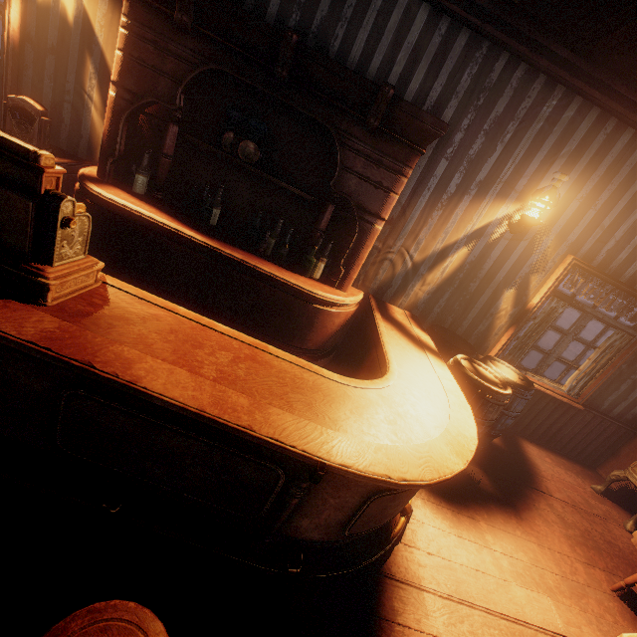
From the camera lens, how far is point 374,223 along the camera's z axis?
11.2ft

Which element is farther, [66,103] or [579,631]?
[66,103]

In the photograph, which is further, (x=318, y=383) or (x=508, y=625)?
(x=508, y=625)

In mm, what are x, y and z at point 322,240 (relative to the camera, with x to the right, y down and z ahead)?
(54, -946, 3857)

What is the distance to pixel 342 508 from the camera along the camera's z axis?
5.56 feet

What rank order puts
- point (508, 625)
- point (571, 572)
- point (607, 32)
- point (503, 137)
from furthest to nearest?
1. point (503, 137)
2. point (571, 572)
3. point (607, 32)
4. point (508, 625)

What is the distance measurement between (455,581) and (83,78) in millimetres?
5756

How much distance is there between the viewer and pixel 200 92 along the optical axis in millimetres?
3332

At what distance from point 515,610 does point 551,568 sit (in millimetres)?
840

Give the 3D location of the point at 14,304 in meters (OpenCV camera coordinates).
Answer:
(-1.31, -0.06, 1.37)

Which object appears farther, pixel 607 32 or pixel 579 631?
pixel 607 32

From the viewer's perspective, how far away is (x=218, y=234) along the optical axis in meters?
3.53

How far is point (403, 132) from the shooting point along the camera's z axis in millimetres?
3055

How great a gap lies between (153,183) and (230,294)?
1.46 meters

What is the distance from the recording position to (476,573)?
2.40 m

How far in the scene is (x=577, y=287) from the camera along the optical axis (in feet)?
12.8

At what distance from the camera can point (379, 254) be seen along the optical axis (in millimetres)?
3943

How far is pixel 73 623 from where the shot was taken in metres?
0.88

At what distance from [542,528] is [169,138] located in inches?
215

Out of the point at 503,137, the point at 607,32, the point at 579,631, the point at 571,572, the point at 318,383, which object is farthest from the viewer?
the point at 503,137

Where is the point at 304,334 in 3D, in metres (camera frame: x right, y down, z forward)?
(-0.16, 0.18, 3.53)

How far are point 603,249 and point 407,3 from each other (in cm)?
341

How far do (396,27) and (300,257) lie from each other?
2442 mm
